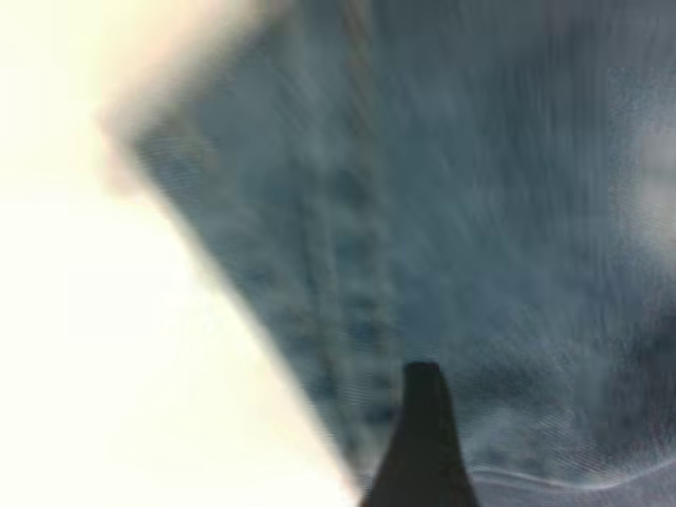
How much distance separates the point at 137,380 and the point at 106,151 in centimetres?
7.2

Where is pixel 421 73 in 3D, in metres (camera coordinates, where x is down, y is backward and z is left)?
(-0.052, -0.180, -0.022)

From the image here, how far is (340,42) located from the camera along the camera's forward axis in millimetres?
179

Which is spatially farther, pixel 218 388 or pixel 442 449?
pixel 218 388

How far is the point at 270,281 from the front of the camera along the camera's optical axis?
0.197 m

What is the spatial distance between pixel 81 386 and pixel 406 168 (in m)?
0.121

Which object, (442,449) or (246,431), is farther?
(246,431)

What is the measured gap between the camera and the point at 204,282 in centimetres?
19.7

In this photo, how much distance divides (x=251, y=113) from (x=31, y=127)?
6.2 cm

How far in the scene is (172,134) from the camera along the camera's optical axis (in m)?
0.185

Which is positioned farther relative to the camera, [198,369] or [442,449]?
[198,369]

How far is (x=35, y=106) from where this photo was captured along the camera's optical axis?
182 mm

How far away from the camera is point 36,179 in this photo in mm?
188

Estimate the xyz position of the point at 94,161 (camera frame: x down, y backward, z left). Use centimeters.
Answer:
(-2.9, -18.7, 7.2)

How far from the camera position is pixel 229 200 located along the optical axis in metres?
0.191

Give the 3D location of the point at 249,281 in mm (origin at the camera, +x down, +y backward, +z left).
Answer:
(6, -197, 29)

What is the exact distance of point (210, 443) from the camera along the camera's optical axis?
213 mm

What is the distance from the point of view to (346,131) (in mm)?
185

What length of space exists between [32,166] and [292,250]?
78 mm

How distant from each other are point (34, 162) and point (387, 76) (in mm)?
103

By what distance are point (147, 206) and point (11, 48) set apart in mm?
55
